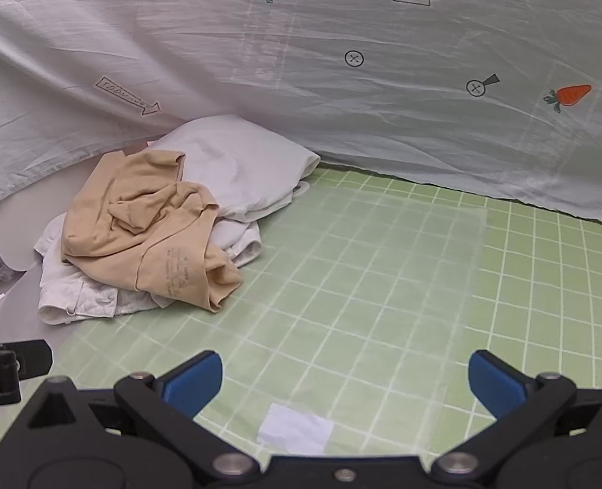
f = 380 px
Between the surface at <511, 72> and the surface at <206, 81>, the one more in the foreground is the surface at <511, 72>.
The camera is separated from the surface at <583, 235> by 42.5 cm.
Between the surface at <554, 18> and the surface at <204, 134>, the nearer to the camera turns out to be the surface at <554, 18>.
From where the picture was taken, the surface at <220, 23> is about 55.0 cm away.
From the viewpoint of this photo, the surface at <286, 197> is 56.0 cm away.
